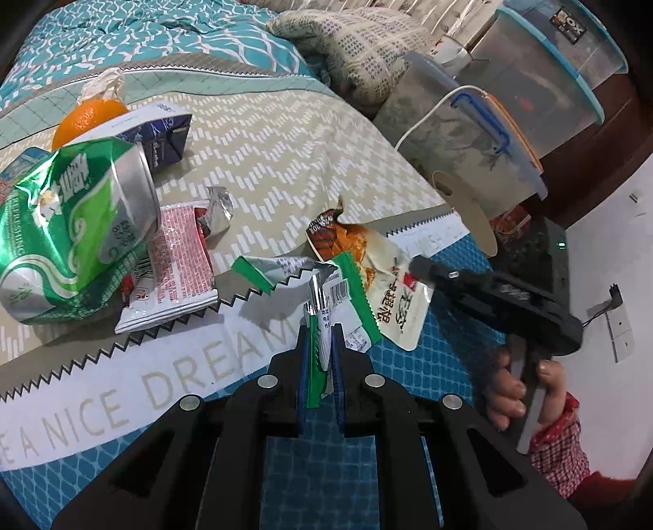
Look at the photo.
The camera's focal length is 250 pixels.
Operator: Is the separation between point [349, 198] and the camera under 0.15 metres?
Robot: Nope
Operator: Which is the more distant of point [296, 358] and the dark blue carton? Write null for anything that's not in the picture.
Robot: dark blue carton
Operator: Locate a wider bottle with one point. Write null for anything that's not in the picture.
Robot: null
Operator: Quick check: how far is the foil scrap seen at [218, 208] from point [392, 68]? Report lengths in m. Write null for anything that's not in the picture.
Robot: 0.607
